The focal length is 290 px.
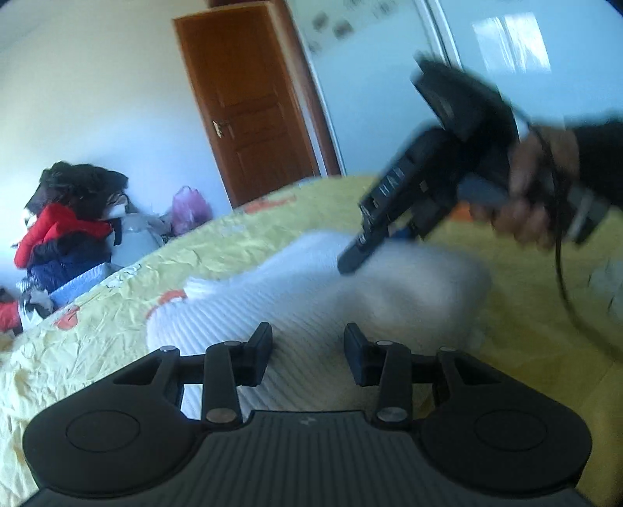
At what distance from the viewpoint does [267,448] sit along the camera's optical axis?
0.050 m

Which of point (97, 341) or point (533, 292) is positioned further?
point (97, 341)

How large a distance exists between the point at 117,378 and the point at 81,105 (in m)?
2.565

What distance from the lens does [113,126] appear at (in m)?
1.734

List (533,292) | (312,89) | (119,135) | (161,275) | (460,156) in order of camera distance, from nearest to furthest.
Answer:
(460,156) < (533,292) < (161,275) < (312,89) < (119,135)

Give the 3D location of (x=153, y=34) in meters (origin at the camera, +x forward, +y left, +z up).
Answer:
(1.644, 1.282, 1.880)

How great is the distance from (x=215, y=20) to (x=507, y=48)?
2.419 meters

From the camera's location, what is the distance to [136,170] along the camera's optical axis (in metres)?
1.931

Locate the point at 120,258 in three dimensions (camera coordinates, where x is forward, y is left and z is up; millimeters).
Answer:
(1521, 1137, 0)

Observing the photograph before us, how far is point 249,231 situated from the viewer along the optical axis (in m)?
0.585

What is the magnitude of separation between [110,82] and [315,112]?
5.695ft

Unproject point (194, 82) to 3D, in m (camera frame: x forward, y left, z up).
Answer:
(1.949, 0.923, 1.440)

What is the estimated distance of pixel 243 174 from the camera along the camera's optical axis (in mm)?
2366

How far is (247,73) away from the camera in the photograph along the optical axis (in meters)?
2.146

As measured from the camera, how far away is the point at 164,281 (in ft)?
1.574

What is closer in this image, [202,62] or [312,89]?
[312,89]

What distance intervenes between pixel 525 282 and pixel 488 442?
0.828 ft

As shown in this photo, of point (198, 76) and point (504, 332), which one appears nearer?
point (504, 332)

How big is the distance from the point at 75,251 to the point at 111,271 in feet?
2.787

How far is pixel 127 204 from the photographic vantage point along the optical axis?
6.048 feet

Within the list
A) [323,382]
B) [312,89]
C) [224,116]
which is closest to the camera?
[323,382]

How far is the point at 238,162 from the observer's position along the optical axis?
7.618ft

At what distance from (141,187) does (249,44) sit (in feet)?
5.160
